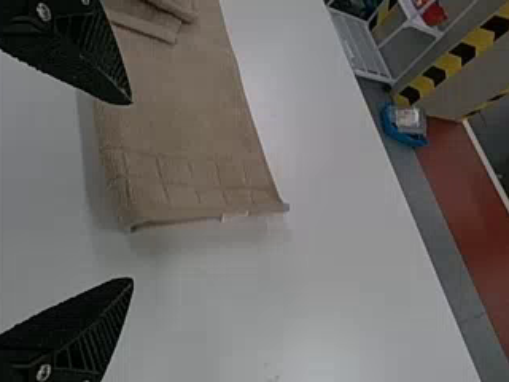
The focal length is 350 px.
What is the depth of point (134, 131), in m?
0.304
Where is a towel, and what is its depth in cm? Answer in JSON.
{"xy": [190, 144], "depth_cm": 32.8}
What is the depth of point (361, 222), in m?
0.424
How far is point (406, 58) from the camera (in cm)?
222.7
